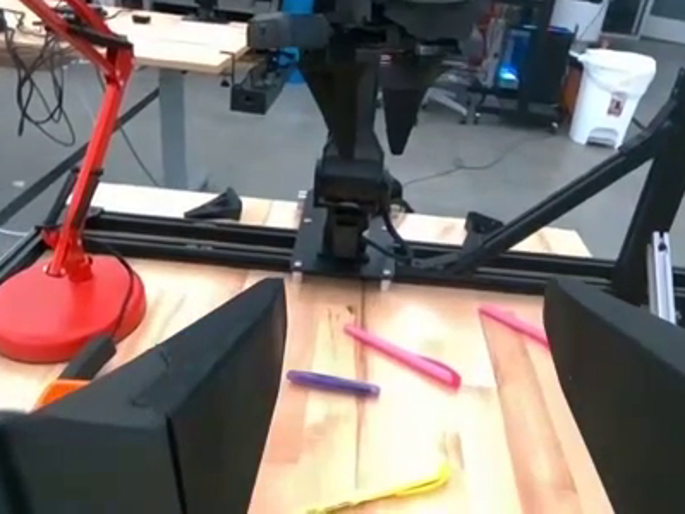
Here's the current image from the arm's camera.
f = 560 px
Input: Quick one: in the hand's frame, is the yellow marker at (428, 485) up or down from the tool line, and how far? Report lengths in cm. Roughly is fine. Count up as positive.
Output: -31
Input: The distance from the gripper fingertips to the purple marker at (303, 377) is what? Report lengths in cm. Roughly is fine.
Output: 45
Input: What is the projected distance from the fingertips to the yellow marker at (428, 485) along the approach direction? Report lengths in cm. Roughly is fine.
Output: 25
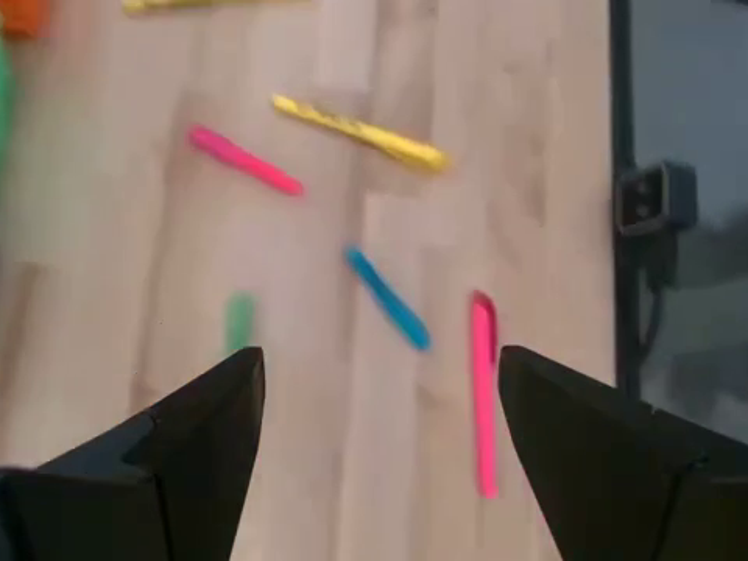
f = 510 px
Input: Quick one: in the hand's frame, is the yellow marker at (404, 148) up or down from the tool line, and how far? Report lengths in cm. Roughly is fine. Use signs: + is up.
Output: 2
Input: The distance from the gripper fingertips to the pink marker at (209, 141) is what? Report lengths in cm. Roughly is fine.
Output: 29
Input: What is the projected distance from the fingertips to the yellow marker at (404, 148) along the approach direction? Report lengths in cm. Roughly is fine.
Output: 28
